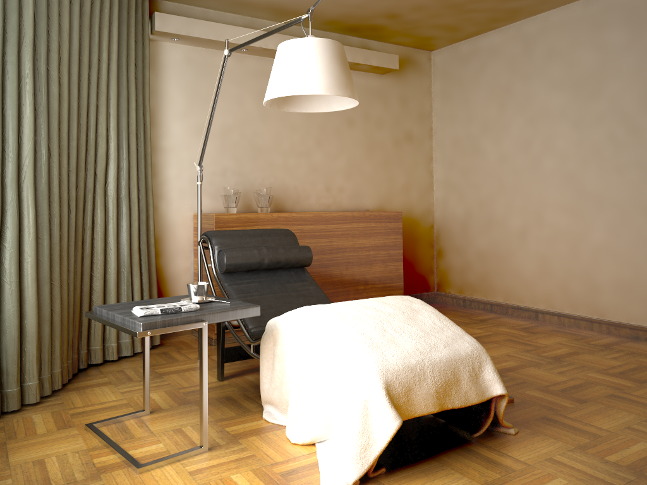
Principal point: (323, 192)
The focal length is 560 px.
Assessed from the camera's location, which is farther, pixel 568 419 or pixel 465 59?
pixel 465 59

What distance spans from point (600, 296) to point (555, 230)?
59 cm

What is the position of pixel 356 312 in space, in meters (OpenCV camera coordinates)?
(0.14, 0.49, 2.28)

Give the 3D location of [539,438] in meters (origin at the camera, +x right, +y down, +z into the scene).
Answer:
(0.85, 0.98, 2.21)

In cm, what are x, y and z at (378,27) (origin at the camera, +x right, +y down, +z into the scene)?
(47, -142, 479)

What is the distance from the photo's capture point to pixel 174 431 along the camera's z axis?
7.64ft

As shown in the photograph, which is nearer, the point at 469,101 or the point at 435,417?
the point at 435,417

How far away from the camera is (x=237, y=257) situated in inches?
121

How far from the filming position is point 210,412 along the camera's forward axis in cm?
253

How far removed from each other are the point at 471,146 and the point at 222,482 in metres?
3.90

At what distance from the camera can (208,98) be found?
14.0ft

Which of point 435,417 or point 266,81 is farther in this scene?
point 266,81

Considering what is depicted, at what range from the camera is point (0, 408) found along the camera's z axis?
253 cm

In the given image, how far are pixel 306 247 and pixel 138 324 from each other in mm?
1454

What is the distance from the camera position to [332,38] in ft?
16.1

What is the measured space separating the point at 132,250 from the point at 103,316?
136cm

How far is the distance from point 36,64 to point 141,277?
1.51 meters

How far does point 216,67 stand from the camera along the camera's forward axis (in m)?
4.33

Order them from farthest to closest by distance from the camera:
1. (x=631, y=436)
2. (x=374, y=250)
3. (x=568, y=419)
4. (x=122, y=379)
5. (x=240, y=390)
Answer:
1. (x=374, y=250)
2. (x=122, y=379)
3. (x=240, y=390)
4. (x=568, y=419)
5. (x=631, y=436)

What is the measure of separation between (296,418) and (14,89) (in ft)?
6.38

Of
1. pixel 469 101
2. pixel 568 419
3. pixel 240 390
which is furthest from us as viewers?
pixel 469 101

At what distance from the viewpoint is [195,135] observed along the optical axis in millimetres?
4221

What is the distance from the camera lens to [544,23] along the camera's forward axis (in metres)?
4.47
